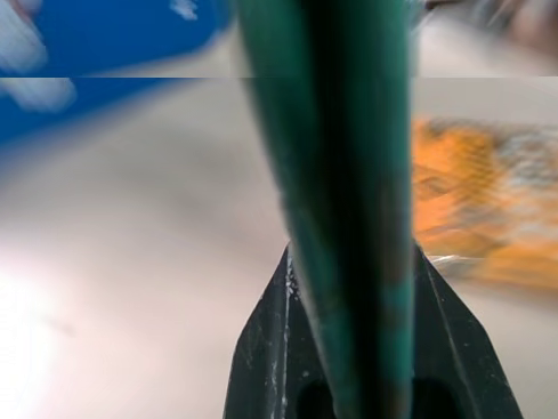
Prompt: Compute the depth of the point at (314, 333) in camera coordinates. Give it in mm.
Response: It's about 65 millimeters away.

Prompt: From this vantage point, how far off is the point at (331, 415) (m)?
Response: Depth: 0.060 meters.

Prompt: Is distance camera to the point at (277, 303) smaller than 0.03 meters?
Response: no

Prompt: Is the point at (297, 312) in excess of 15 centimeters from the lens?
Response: no

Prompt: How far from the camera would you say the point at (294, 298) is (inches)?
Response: 2.7 inches or so.

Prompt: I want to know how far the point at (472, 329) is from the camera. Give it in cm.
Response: The depth is 6.6 centimeters.

